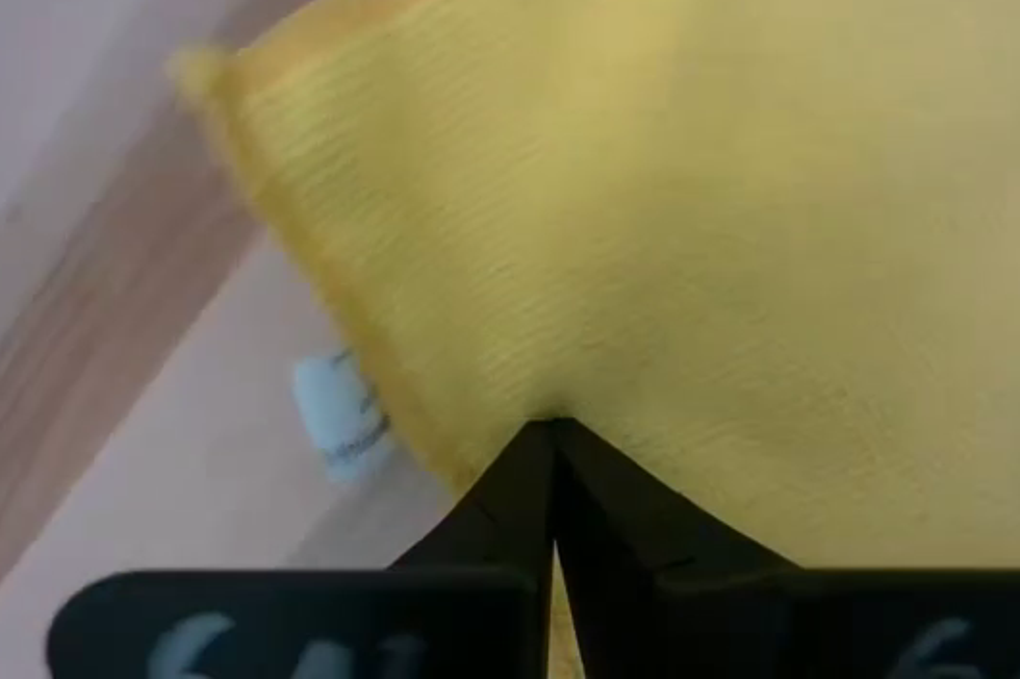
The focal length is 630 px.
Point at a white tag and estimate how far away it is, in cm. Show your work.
Position in the image: (335, 397)
Edge pixels: (314, 358), (370, 470)
Apparent size = √((370 − 314)² + (470 − 358)²) = 125 px
Real size ≈ 2.3 cm
Depth = focal length × real size / apparent size = 630 × 2.3 / 125 = 11.6 cm
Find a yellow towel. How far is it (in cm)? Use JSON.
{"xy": [689, 216], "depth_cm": 9.7}
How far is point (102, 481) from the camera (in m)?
0.125
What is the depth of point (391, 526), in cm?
11.6
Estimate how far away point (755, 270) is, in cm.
9.7
